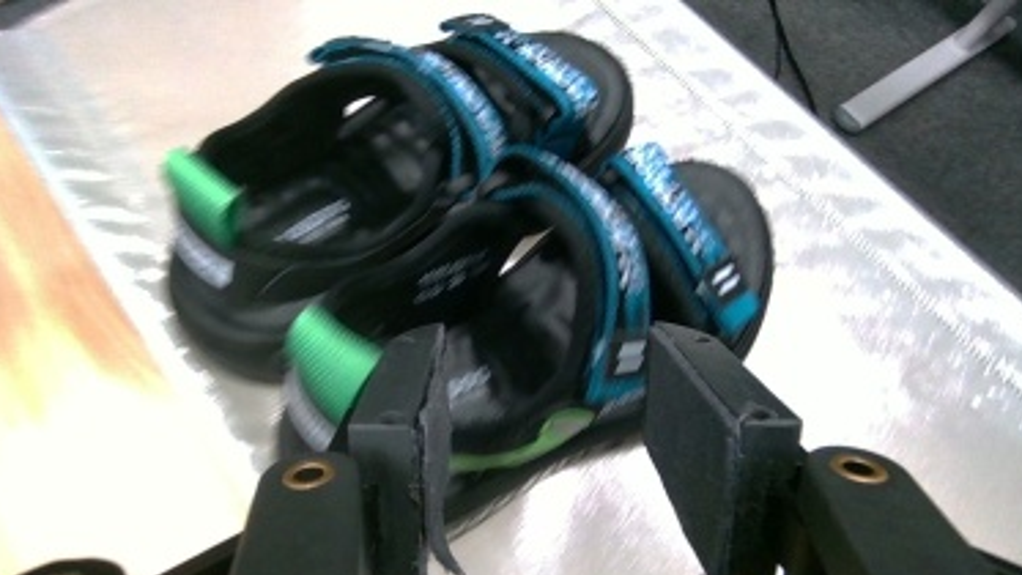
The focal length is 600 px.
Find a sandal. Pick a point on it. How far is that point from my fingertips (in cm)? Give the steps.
Where the fingertips would meet: at (547, 363), depth: about 11.2 cm
Sandal: at (324, 182), depth: about 21.4 cm
Ahead = object depth - fingertip depth = 21.4 - 11.2 = 10.2 cm
Right of the fingertips: about -7.2 cm
Down from the fingertips: about -5.9 cm
Straight-line distance = sqrt(ahead^2 + right^2 + down^2) = sqrt(10.2^2 + (-7.2)^2 + (-5.9)^2) = 13.8 cm
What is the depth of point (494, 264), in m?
0.189
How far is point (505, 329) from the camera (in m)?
0.197
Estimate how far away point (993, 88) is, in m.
1.233
